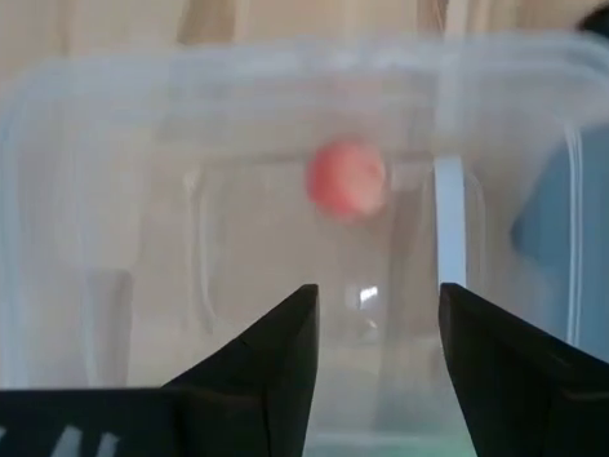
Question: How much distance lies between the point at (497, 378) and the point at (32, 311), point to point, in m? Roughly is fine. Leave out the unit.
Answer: 0.23

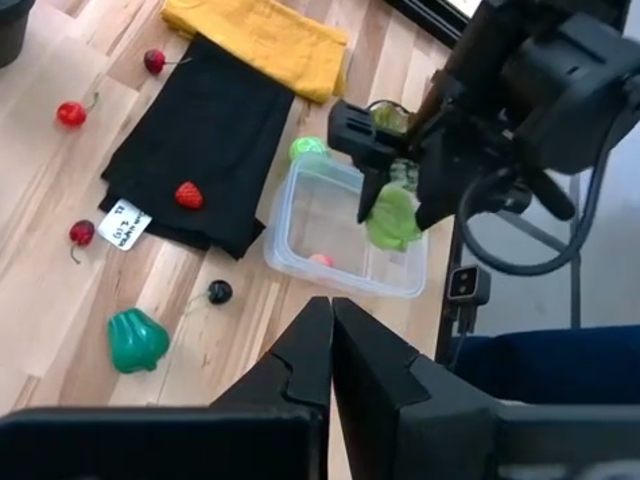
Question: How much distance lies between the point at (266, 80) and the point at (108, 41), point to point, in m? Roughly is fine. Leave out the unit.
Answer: 0.18

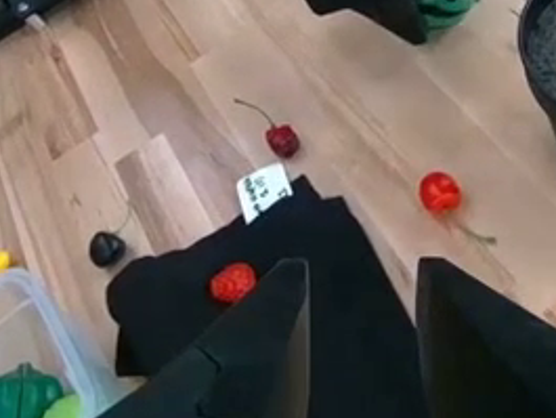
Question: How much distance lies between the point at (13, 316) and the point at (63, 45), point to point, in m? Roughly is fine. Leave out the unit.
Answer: 0.30

